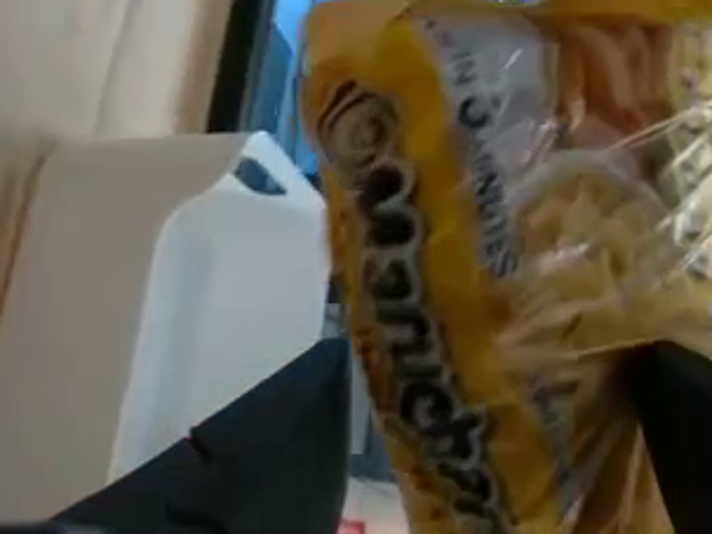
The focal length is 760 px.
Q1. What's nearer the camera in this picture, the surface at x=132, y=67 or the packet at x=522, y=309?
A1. packet at x=522, y=309

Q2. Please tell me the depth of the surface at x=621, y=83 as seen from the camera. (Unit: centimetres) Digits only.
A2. 9.9

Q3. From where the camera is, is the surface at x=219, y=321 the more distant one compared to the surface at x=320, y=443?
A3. Yes

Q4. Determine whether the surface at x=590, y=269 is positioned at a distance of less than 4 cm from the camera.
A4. No

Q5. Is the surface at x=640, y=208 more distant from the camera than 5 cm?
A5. Yes

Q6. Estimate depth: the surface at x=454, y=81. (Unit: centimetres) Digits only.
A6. 9.1

